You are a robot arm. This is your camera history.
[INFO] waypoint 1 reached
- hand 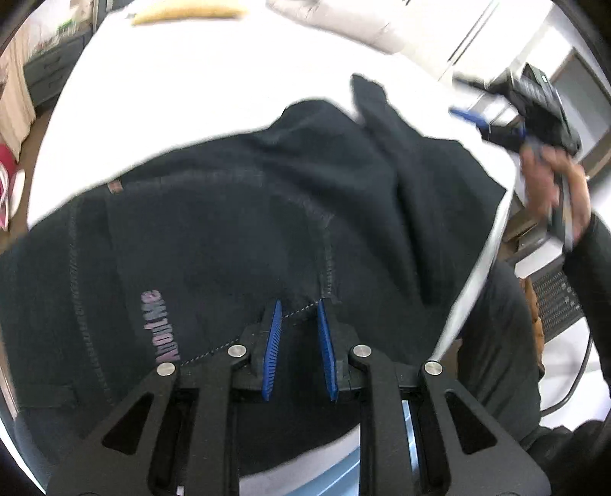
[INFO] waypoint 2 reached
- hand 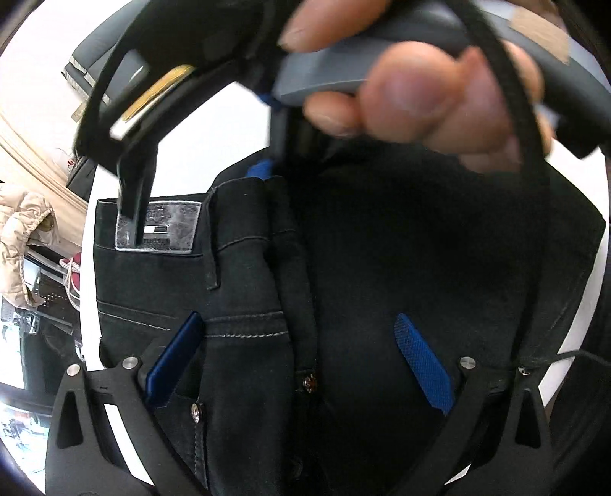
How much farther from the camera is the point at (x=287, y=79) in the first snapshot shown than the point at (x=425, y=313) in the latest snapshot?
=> 0.255 metres
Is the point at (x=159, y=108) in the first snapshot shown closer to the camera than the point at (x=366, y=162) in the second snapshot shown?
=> no
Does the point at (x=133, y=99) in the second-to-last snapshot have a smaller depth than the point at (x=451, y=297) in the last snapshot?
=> no
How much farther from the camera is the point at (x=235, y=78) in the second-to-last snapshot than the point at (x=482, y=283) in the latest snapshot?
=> 0.200 metres
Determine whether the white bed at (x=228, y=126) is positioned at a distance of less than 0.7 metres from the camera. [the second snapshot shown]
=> yes
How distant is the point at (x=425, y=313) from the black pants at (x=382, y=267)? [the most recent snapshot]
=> ~0.038 metres
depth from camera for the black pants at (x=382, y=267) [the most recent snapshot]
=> ~0.135 metres
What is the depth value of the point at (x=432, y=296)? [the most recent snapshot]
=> ~0.122 metres
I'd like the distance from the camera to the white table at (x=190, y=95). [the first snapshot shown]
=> ~0.261 metres
